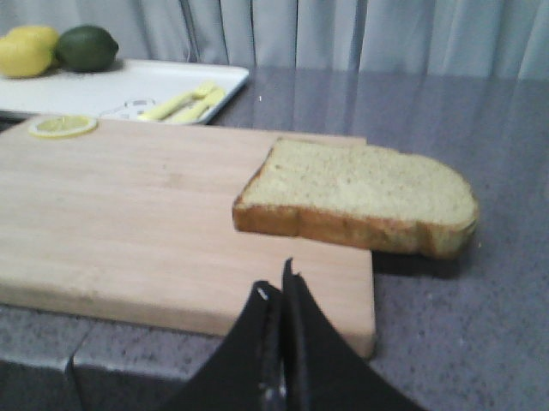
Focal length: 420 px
depth margin the spot at pixel (309, 156) over the spot at pixel (210, 259) ... 0.09 m.
point-to-point distance the spot at pixel (533, 251)–the spot at pixel (210, 259) ... 0.21 m.
relative depth the spot at pixel (155, 157) wrt the spot at pixel (33, 379) ... 0.15 m.
the spot at pixel (365, 338) distance from viewpoint ... 0.19 m.
farther object (the spot at pixel (177, 336) | the spot at pixel (533, 251)) ... The spot at pixel (533, 251).
